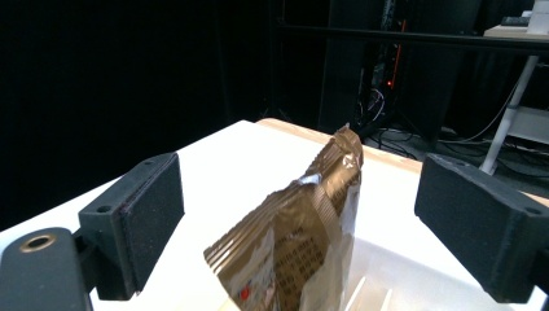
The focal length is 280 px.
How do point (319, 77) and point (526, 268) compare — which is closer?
point (526, 268)

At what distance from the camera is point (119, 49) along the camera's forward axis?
974mm

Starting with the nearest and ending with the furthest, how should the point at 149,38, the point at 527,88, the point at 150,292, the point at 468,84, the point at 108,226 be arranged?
the point at 108,226
the point at 150,292
the point at 149,38
the point at 527,88
the point at 468,84

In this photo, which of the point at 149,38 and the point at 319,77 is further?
the point at 319,77

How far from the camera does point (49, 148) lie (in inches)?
36.05

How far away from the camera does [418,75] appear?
1.63m

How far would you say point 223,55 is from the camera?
4.292ft

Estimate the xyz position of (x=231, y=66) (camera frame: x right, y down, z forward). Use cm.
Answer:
(-20.8, -42.8, 136.3)

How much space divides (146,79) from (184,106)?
8.07 inches

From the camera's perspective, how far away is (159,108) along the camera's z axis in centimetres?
115.7

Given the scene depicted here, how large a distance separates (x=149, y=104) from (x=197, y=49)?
1.022 feet

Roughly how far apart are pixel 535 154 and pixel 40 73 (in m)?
2.29

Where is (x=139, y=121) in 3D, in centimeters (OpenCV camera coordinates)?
(-53.2, -13.4, 110.8)

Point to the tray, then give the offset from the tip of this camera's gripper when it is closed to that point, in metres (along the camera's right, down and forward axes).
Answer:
(402,275), offset (0.119, 0.114, 0.167)

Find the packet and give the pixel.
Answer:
(298, 240)

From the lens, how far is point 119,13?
93.9 cm

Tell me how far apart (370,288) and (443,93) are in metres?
1.44

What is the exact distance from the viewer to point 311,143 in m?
0.53

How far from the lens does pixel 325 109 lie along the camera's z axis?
1478 mm
